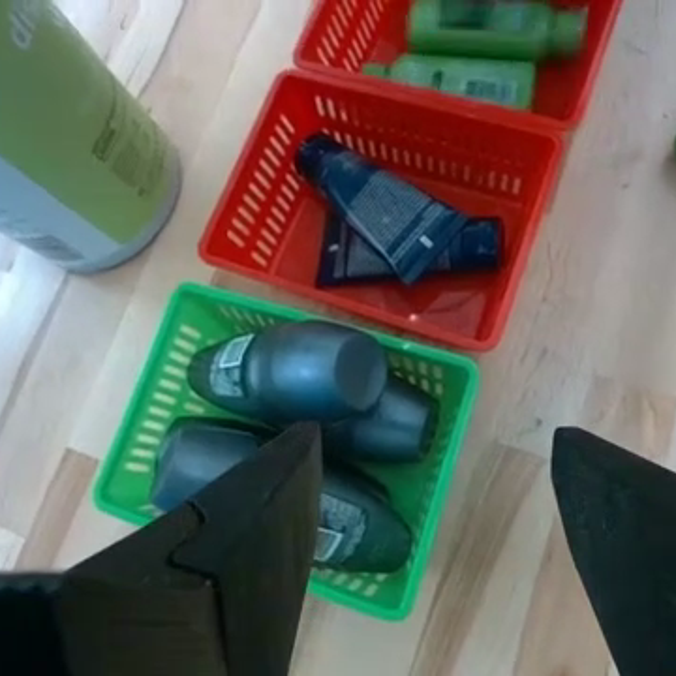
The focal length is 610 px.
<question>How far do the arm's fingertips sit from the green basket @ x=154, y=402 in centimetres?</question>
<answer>21.7 centimetres.</answer>
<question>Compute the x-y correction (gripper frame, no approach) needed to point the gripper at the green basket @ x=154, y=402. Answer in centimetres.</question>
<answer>Left: 12.0 centimetres / down: 7.0 centimetres.</answer>
